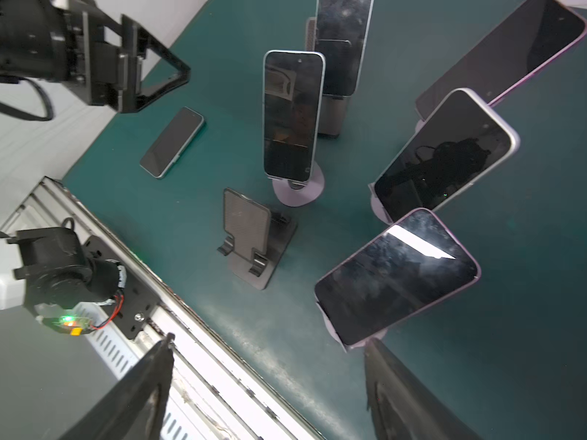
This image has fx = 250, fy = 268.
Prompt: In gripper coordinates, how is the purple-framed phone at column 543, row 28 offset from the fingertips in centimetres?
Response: Right by 28.9 cm, up by 13.4 cm, forward by 24.4 cm.

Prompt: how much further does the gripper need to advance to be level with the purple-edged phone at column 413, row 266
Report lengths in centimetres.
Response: ~11.7 cm.

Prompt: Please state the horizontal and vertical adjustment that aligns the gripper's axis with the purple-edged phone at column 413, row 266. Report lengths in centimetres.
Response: Right by 13.4 cm, down by 5.5 cm.

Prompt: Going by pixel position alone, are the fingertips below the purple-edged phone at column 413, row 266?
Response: Yes.

